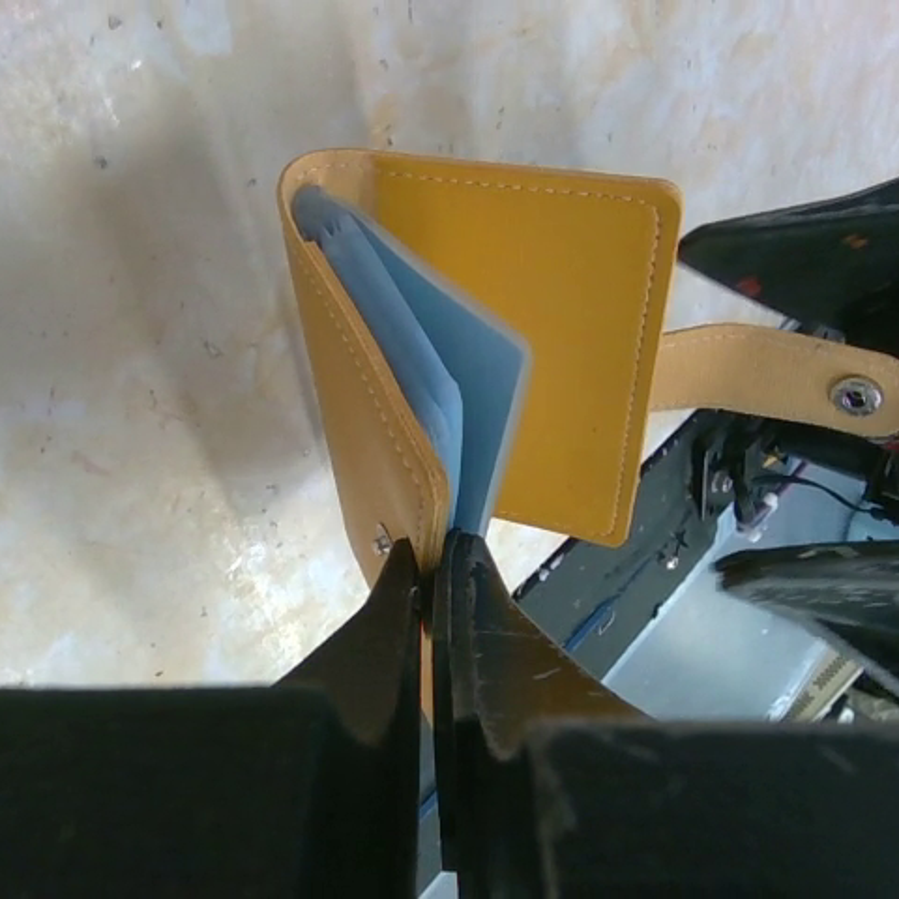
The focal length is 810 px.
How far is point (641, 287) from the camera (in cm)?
15.4
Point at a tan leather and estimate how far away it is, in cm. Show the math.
Position in the image: (748, 369)
Endpoints: (782, 418), (794, 334)
Apparent size = sqrt((794 - 782)^2 + (418 - 334)^2) = 85 px
Physical size: about 1.9 cm
Depth = focal length * physical size / apparent size = 810 * 1.9 / 85 = 18.1 cm
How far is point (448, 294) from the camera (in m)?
0.13
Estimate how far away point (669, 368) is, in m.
0.18
